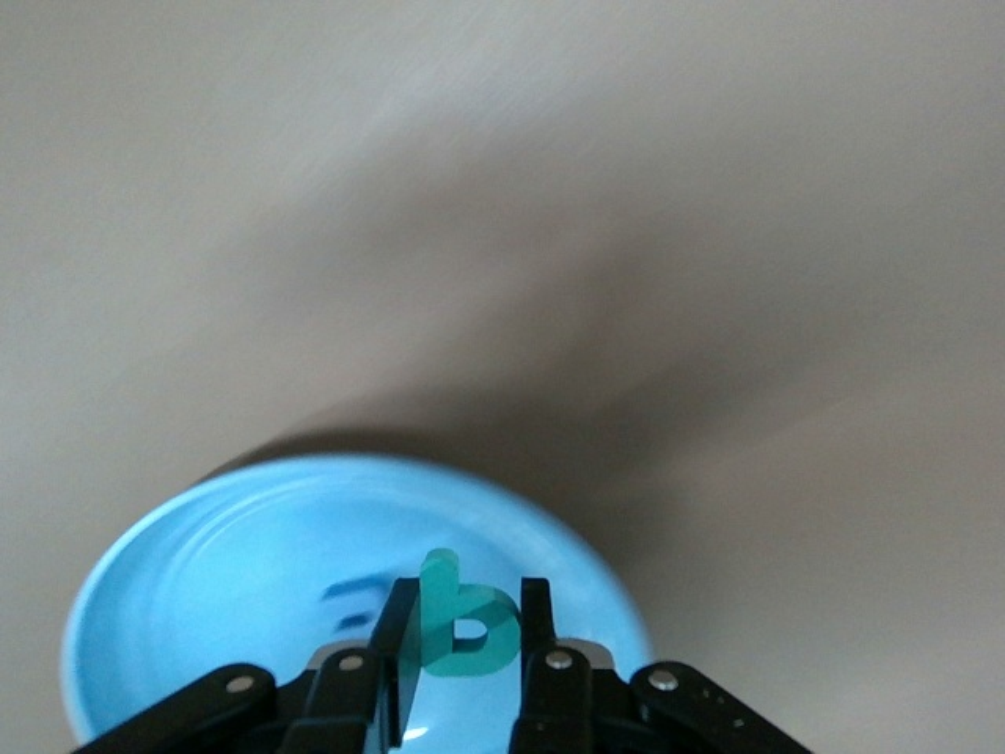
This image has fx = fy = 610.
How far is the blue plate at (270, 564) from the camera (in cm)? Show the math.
Physical size ~ 16.6 cm
Edges: (71, 613), (592, 551)
Size in the image = sqrt((592 - 71)**2 + (613 - 551)**2) = 525 px
Depth = focal length * physical size / size in the image = 610 * 16.6 / 525 = 19.3 cm
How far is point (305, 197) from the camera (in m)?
0.173
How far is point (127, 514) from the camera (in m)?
0.208
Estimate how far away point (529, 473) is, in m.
0.206
